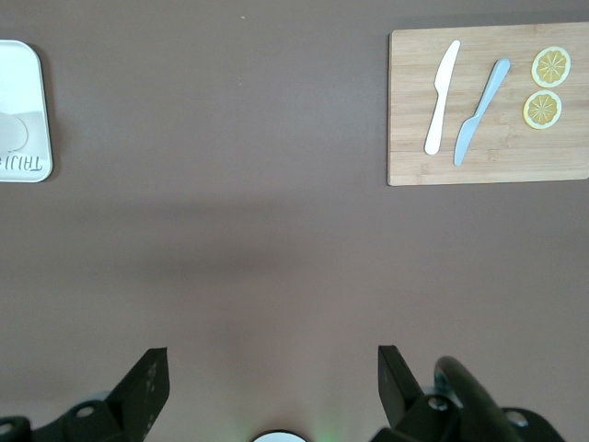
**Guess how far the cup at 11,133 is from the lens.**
585 mm.

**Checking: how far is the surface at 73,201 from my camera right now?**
611 mm.

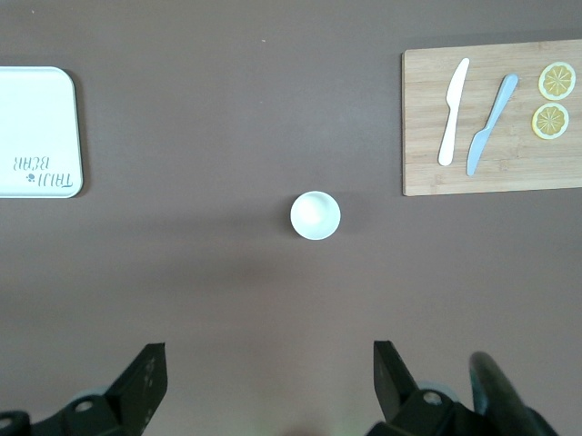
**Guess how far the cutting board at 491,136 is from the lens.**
595 mm.

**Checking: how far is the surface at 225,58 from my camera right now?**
587 mm.

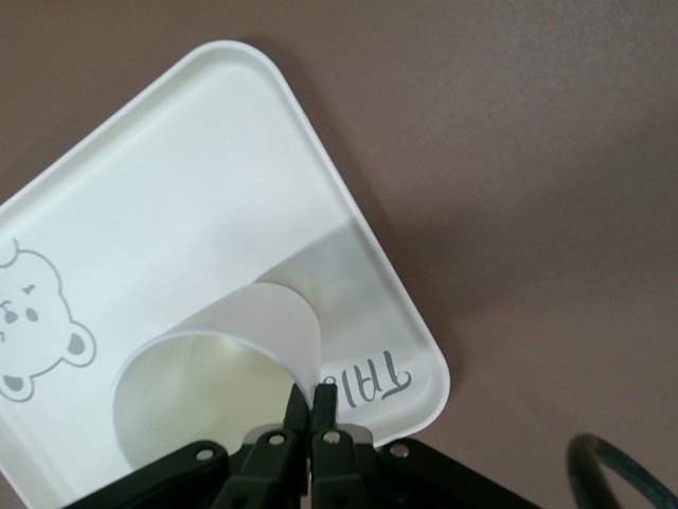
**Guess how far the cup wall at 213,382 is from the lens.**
199 mm.

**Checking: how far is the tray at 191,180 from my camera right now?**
218 mm.

